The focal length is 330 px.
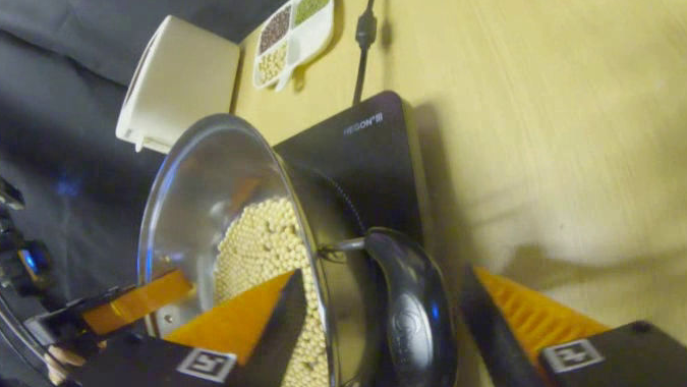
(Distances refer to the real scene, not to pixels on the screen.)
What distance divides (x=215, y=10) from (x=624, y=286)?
629 mm

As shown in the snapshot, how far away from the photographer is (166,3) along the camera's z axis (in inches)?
15.47

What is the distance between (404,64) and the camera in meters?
0.276

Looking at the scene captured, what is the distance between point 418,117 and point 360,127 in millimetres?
61

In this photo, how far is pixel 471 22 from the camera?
23.0cm

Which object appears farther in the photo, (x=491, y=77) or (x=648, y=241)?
(x=491, y=77)

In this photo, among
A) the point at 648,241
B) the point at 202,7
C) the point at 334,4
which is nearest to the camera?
the point at 648,241

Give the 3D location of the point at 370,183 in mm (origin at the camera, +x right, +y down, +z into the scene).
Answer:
(18, -7, 216)

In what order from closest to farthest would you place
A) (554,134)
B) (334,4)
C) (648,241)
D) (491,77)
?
1. (648,241)
2. (554,134)
3. (491,77)
4. (334,4)

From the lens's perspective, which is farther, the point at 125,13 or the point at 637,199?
the point at 125,13

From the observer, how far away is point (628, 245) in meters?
0.139

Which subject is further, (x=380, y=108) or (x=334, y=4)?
(x=334, y=4)

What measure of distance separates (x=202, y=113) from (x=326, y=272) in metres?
0.398

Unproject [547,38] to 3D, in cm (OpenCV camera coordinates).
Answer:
(15.2, -12.7, 18.5)

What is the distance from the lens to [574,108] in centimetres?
17.1

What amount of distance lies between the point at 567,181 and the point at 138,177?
3.177 feet

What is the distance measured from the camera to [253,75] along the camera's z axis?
0.421 meters

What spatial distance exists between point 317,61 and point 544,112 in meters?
0.270

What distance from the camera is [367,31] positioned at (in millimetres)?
272

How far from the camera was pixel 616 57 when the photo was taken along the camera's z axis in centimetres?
14.8

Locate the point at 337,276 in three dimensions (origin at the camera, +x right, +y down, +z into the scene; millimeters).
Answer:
(-3, 43, 145)

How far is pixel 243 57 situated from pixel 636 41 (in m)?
0.546

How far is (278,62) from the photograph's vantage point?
38.8 cm
